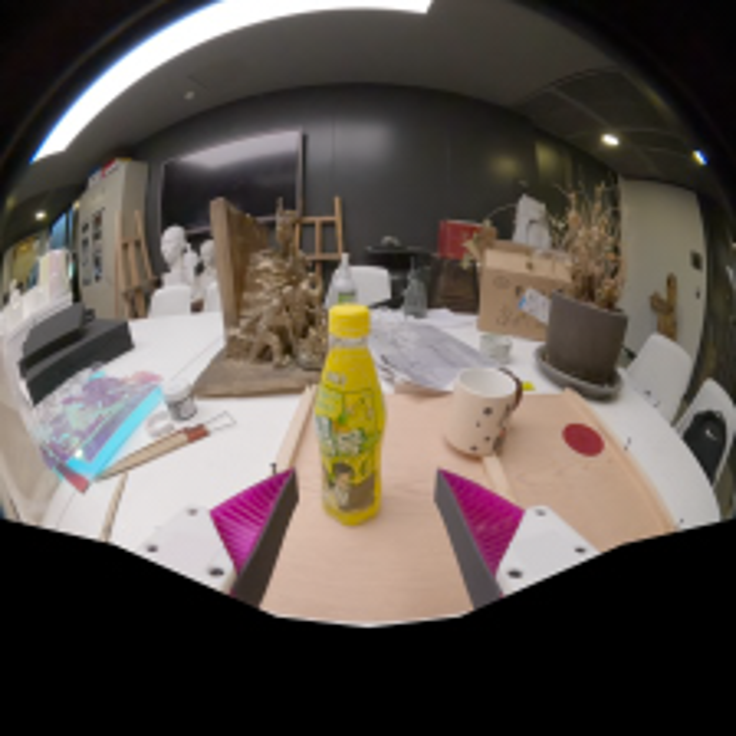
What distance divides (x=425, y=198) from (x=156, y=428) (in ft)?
8.26

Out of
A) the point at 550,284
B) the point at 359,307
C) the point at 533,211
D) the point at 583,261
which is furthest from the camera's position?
the point at 533,211

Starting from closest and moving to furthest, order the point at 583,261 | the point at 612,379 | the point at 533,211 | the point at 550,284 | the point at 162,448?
the point at 162,448
the point at 583,261
the point at 612,379
the point at 550,284
the point at 533,211

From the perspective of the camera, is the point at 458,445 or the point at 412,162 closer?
the point at 458,445

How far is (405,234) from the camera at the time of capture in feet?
7.52

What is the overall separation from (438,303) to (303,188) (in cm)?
152.6

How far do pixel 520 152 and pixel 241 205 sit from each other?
2712 millimetres

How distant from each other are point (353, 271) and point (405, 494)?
169.9 cm

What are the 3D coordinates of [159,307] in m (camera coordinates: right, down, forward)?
(-1.369, -0.391, 1.477)

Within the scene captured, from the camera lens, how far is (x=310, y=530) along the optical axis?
0.27 meters

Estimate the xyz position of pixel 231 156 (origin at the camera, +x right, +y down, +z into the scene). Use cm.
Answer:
(-123.0, -189.5, 180.8)

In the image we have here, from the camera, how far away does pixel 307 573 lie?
220 mm

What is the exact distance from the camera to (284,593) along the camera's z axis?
0.20m

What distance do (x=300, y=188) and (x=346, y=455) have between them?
243.5cm

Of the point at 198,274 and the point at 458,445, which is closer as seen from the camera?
the point at 458,445

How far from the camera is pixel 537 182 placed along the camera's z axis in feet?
6.64

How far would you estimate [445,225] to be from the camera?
1949 millimetres

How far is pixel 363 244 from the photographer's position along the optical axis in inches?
91.53

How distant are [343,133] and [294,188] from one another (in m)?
0.70

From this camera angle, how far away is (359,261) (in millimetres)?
2386

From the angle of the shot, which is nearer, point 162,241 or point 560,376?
point 560,376

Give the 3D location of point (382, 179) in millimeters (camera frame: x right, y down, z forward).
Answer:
(122, -1610, 2080)

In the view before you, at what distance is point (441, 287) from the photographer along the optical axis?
213.7 cm
